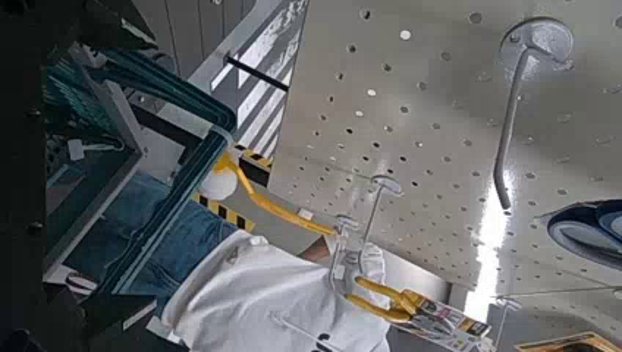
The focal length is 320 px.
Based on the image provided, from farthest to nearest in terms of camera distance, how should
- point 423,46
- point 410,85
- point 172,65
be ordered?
point 172,65 > point 410,85 > point 423,46

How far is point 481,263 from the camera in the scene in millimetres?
420

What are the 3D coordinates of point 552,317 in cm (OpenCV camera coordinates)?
(35.4, 20.4, 46.7)

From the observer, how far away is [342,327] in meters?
0.867

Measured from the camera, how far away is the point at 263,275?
88.5 centimetres

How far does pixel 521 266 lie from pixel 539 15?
0.318m

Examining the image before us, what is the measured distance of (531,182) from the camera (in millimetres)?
262

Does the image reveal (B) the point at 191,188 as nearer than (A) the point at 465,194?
Yes

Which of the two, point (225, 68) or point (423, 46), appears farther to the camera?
point (225, 68)

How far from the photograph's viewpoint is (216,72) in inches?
95.28

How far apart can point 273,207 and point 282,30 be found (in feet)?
8.318

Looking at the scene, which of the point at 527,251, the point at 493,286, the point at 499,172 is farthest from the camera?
the point at 493,286

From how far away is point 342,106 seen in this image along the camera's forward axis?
0.929 ft

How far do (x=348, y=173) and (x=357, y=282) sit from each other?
172 mm

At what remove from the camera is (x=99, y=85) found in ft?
0.798

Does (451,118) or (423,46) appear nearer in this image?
(423,46)

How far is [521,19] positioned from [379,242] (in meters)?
0.390

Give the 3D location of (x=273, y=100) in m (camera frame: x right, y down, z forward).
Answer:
(-0.371, -0.750, 3.002)

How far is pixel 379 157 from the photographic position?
1.060 feet

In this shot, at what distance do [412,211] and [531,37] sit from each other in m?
0.240

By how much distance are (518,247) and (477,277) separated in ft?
0.442

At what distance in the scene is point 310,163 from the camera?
39.1 centimetres

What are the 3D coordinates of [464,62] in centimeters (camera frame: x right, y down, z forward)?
(9.6, -7.5, 20.2)
